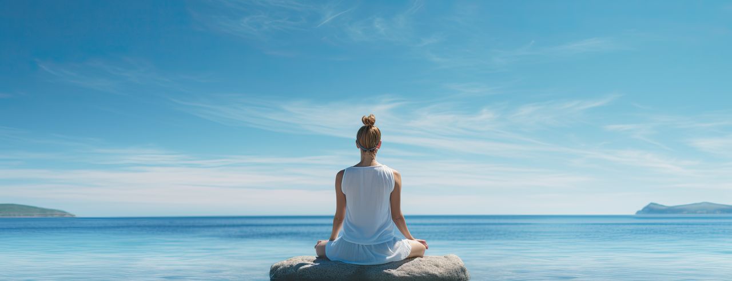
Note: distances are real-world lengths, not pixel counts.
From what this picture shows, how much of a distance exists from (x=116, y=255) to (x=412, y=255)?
40.5 feet

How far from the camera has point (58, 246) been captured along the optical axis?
21.3 m

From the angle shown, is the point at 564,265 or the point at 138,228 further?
the point at 138,228

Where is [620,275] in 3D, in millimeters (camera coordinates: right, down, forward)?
(4759, 2527, 10992)

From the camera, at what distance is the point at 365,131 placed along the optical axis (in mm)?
7047

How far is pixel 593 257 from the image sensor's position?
15344mm

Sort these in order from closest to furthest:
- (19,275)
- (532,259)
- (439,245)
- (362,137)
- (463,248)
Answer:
(362,137), (19,275), (532,259), (463,248), (439,245)

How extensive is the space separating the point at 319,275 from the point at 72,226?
237ft

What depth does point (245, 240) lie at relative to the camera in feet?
97.6

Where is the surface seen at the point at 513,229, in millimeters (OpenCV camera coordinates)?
(11910, 7211, 47406)

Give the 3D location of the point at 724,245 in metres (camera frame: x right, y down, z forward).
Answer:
(12.89, 3.78, 21.17)

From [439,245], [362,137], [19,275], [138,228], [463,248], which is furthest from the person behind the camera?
[138,228]

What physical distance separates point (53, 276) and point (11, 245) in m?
13.4

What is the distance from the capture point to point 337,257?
24.8 ft

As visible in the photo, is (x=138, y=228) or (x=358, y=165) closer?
(x=358, y=165)

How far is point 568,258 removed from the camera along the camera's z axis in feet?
49.8

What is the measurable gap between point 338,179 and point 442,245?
17.4m

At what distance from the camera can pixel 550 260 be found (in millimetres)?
14523

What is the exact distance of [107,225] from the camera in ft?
252

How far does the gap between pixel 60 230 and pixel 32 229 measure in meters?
5.17

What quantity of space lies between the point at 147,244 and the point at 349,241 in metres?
19.1

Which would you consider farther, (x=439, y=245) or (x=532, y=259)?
(x=439, y=245)

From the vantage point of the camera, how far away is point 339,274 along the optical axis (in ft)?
24.4
